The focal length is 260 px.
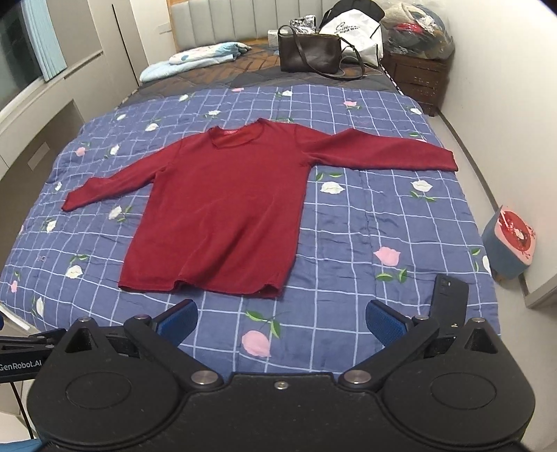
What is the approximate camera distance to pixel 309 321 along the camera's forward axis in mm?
410

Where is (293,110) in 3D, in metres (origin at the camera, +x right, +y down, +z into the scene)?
(0.039, -0.424, 0.780)

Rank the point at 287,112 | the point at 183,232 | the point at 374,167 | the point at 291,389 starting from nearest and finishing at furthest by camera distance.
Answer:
the point at 291,389 < the point at 183,232 < the point at 374,167 < the point at 287,112

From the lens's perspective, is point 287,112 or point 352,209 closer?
point 352,209

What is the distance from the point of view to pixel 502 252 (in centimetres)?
83.4

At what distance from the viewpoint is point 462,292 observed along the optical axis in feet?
1.32

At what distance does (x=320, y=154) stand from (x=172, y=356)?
0.64 meters

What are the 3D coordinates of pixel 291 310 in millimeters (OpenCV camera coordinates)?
(17, 118, 426)

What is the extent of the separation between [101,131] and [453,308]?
4.389 ft

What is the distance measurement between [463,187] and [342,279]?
4.633 feet

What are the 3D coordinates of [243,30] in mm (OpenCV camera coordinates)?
(-281, -1544, 1439)

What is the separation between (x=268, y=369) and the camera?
37.9cm

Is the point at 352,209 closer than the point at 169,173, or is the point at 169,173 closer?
the point at 352,209

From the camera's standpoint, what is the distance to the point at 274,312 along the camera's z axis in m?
0.43

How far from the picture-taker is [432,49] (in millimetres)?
1255

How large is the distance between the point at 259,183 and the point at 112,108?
1.84 metres

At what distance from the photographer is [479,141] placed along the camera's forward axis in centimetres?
129.3

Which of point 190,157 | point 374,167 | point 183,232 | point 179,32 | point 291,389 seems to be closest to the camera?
point 291,389

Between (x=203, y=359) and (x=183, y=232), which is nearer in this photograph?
(x=203, y=359)

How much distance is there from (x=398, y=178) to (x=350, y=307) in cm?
36.4

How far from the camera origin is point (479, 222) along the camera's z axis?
1176 millimetres

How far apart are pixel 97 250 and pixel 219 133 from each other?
18.96 inches

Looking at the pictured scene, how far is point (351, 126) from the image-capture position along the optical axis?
0.72m
